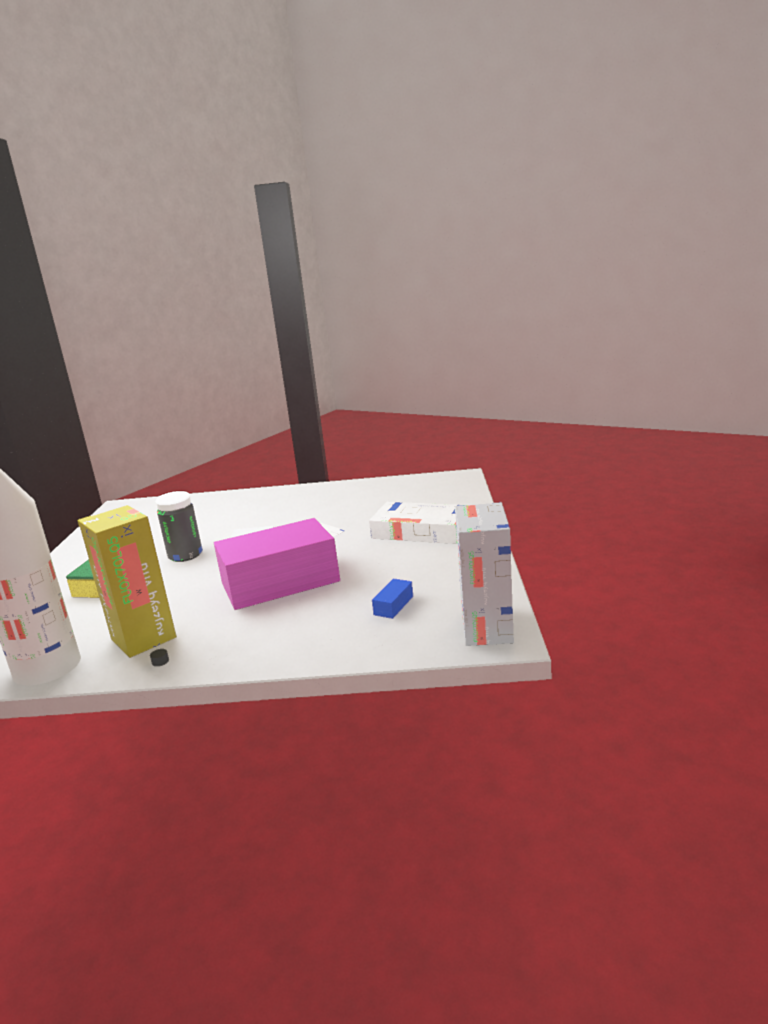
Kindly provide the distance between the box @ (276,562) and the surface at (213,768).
2.7 feet
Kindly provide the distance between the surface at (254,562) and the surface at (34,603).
1.0 feet
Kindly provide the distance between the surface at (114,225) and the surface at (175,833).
9.6 feet
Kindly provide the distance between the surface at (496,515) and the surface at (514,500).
7.2 feet
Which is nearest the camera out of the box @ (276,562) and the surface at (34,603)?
the surface at (34,603)
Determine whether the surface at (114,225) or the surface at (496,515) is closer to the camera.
the surface at (496,515)
